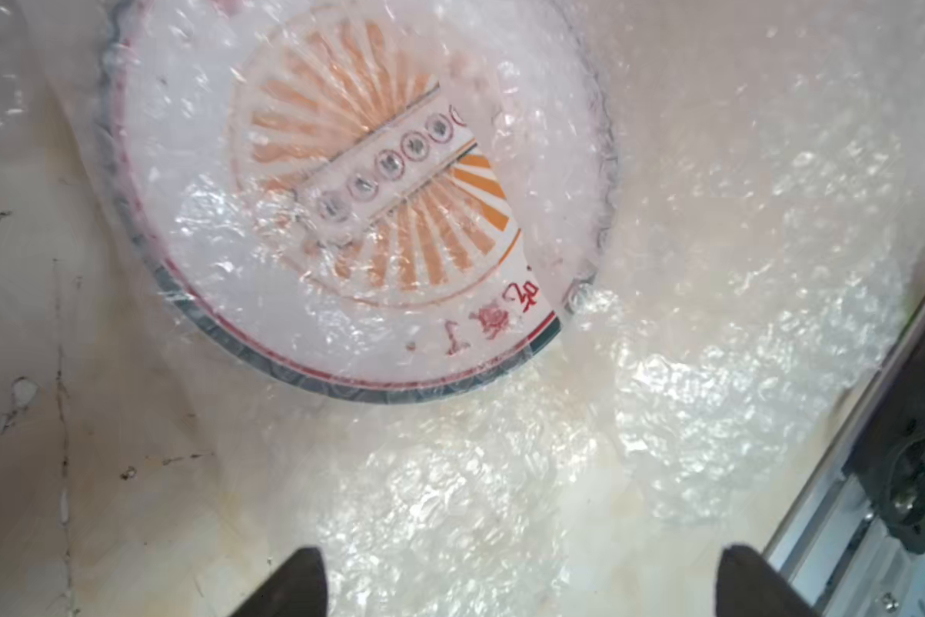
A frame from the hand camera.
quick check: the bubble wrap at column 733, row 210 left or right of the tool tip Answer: Looks like right.
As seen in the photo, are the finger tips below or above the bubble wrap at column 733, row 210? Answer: The finger tips appear below the bubble wrap at column 733, row 210 in the photo.
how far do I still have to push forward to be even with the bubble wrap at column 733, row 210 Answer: Roughly 19.4 cm ahead of the tips.
